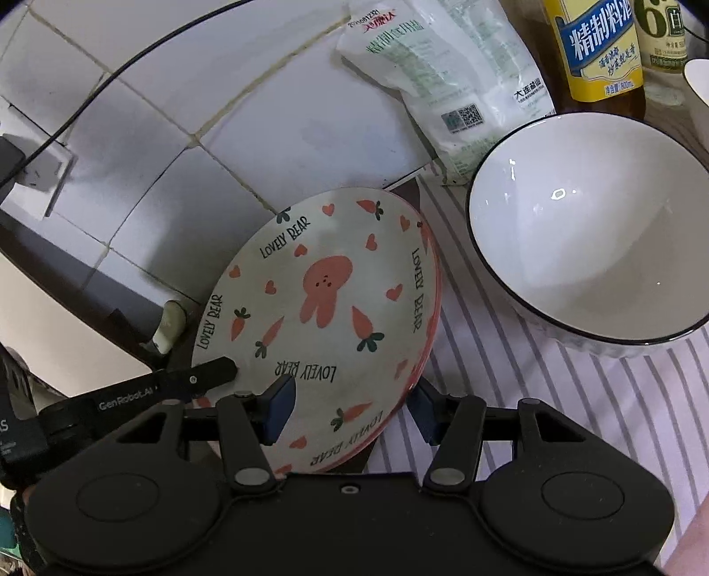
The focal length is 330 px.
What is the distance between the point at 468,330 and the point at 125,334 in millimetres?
341

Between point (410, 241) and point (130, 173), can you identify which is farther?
point (130, 173)

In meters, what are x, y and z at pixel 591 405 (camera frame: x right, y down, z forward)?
(0.108, 0.045, 0.112)

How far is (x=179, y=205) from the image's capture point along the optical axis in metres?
0.248

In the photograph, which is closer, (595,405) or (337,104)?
(595,405)

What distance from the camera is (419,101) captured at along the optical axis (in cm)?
17.3

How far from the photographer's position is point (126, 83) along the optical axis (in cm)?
15.2

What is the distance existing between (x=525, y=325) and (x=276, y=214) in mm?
217

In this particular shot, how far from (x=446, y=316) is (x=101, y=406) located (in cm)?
19.4

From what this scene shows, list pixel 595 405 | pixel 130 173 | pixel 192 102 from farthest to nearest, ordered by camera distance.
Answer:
pixel 130 173
pixel 192 102
pixel 595 405

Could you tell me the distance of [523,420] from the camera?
7.4 centimetres

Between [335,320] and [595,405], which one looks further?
[335,320]

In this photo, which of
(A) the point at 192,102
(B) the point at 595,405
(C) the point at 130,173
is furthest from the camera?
(C) the point at 130,173

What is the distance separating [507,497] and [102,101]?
301 mm

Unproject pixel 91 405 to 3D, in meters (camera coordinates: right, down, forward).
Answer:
(-0.132, 0.052, 0.125)

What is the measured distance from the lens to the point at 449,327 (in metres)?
0.171

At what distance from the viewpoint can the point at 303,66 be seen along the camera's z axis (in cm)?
17.6

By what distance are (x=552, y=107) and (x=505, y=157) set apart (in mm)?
96

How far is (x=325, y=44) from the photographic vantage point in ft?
0.542

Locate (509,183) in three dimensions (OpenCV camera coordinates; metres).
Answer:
(0.074, -0.056, 0.131)

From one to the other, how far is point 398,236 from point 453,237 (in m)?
0.036

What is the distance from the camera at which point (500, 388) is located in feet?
0.464

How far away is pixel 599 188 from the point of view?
0.121 m
